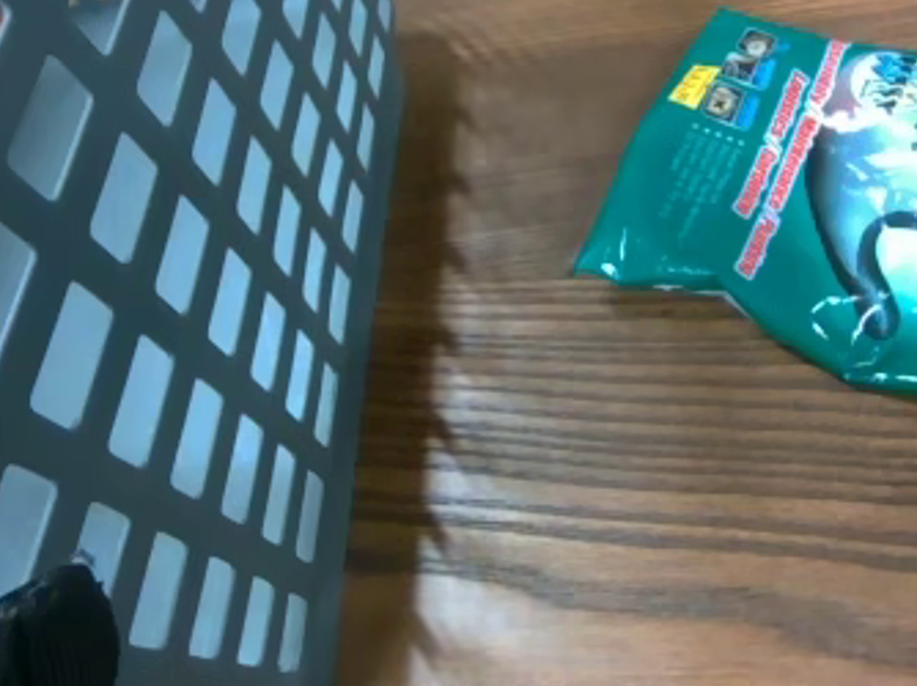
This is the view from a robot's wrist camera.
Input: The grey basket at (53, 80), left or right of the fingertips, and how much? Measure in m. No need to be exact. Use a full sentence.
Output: Centering the tool tip on the grey basket calls for a sideways translation of 0.10 m to the left.
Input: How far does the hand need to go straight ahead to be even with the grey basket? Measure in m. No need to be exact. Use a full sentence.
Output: Along the tool axis, the grey basket sits beyond the tool tip by 0.09 m.
